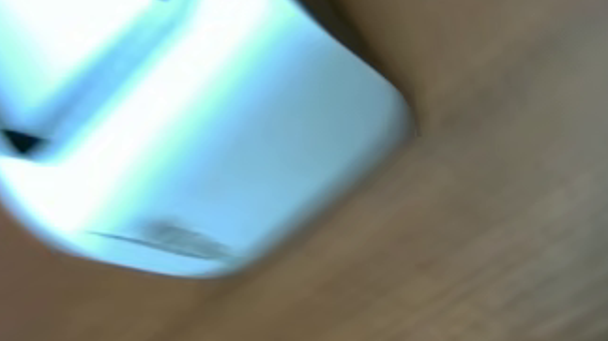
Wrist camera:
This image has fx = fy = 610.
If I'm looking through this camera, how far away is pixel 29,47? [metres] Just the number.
0.164
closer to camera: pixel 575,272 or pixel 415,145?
pixel 575,272
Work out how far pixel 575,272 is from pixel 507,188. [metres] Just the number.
0.028
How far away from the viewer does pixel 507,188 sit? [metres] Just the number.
0.152
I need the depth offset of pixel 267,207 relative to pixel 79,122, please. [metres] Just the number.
0.031
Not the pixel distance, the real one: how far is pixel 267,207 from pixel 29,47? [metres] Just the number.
0.072
